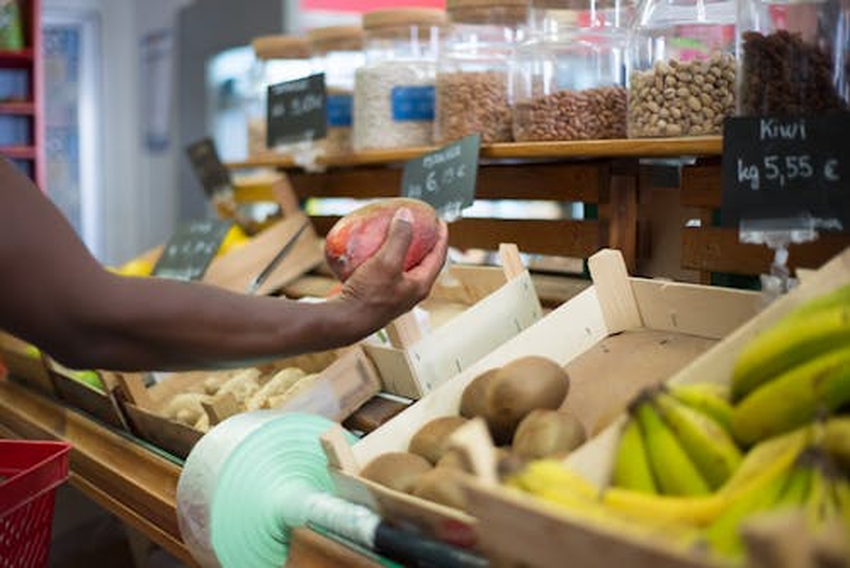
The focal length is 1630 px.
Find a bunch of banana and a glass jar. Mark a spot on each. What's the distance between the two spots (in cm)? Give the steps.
Bunch of banana: pixel (677, 443), depth: about 123.5 cm
Glass jar: pixel (396, 79), depth: about 218.7 cm
Difference across the image: about 45.8 cm
Depth difference = 218.7 - 123.5 = 95.2 cm
Straight-line distance = sqrt(difference across the image^2 + depth difference^2) = sqrt(45.8^2 + 95.2^2) = 105.6 cm
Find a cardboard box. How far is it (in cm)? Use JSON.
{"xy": [589, 363], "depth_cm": 161.0}
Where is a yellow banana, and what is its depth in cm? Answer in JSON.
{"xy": [609, 514], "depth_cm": 118.2}
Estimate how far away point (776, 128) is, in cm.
149.1
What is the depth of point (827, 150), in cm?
145.6
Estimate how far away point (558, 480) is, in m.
1.21
